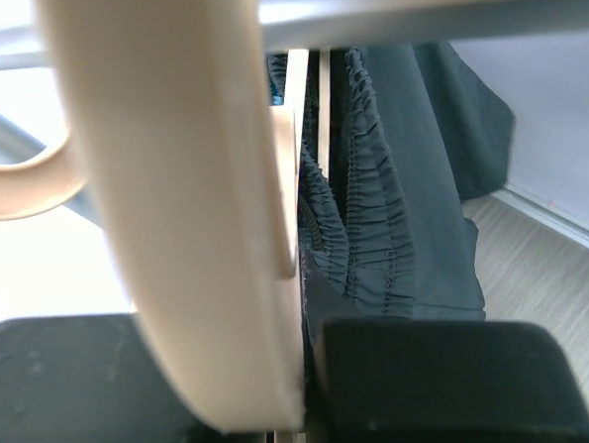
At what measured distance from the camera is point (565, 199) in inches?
21.19

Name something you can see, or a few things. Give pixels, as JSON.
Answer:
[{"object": "shorts", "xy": [378, 186]}]

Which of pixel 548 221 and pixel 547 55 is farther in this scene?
pixel 548 221

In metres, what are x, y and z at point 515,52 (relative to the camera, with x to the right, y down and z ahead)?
(0.251, -0.192, 0.432)

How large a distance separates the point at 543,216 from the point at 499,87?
0.203 m

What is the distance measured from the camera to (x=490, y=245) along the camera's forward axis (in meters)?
0.562

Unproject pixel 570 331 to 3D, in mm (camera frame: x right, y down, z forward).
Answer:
(337, 134, 469)

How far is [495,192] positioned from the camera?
0.597 m

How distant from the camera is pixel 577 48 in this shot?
37.3cm

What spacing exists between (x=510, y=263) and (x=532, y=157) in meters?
0.151

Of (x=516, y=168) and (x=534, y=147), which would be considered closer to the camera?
(x=534, y=147)

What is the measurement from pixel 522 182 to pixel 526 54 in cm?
23.1

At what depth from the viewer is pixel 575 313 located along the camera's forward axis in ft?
1.563

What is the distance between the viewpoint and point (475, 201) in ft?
1.992

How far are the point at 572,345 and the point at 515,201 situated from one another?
218 mm

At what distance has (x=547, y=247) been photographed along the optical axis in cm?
52.8

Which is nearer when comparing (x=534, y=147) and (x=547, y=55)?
(x=547, y=55)

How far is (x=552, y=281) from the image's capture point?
1.654ft
